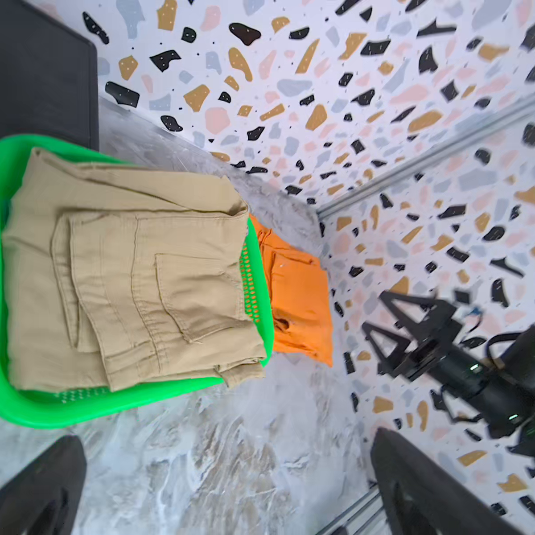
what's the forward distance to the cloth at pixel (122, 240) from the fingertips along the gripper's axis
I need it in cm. About 25.4 cm
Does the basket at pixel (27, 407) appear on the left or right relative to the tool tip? Left
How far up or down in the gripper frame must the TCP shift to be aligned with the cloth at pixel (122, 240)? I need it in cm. Down by 3.5 cm
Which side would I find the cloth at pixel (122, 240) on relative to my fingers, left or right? Left
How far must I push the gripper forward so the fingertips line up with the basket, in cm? About 10.7 cm
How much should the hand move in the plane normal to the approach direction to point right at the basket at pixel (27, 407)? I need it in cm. Left by 16.4 cm; down by 11.3 cm
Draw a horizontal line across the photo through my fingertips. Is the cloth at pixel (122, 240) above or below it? Above
